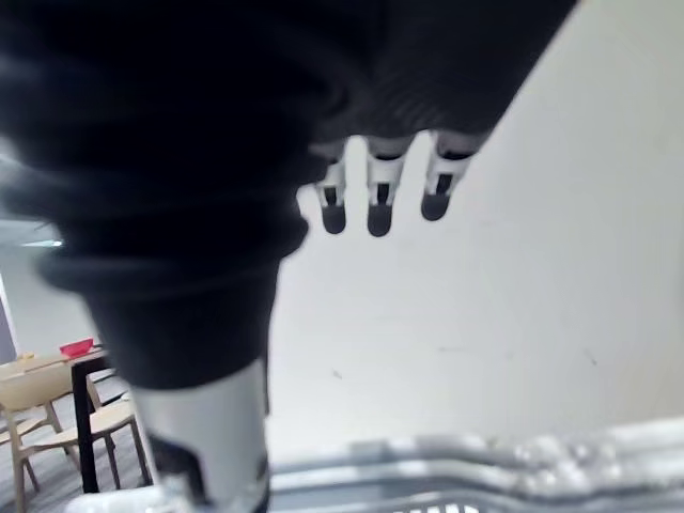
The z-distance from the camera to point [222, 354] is 6 centimeters.
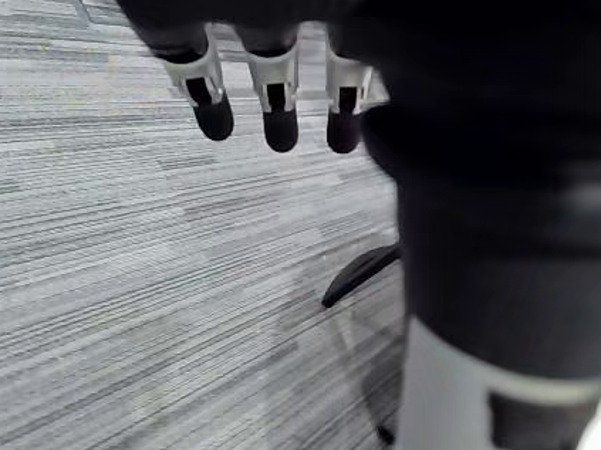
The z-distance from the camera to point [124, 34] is 83 centimeters.
